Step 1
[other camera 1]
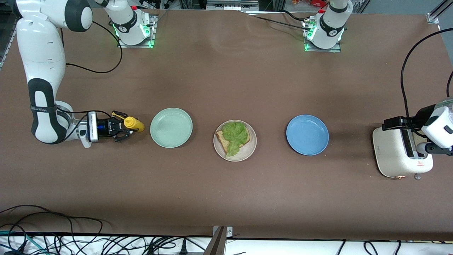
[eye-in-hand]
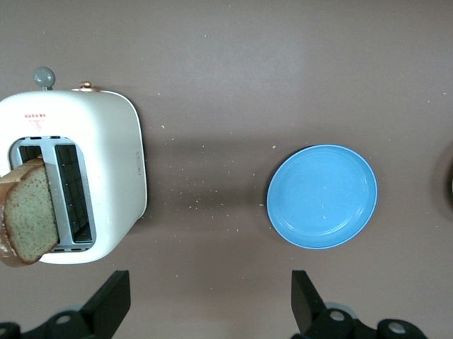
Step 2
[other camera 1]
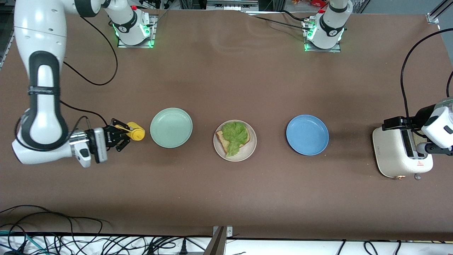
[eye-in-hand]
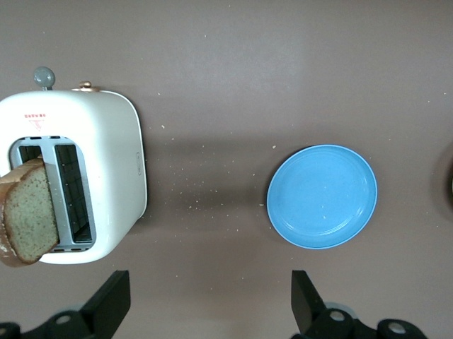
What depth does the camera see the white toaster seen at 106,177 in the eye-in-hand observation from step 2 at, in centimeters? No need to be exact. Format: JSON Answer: {"result_cm": 33}
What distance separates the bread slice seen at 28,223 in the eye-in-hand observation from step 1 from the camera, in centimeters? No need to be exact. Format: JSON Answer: {"result_cm": 30}
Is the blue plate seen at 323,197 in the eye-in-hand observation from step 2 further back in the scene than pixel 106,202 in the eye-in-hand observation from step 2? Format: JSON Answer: {"result": true}
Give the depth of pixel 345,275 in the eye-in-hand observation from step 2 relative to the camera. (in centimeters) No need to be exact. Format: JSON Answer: {"result_cm": 56}
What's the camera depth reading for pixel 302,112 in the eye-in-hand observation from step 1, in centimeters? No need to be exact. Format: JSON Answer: {"result_cm": 47}
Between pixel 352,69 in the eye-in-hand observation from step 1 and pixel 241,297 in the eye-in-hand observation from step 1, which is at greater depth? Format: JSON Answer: {"result": "pixel 241,297 in the eye-in-hand observation from step 1"}
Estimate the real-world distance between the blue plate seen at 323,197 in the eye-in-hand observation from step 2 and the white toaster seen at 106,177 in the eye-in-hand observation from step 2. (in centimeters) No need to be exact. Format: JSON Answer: {"result_cm": 37}
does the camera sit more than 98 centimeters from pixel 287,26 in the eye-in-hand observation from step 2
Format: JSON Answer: {"result": false}
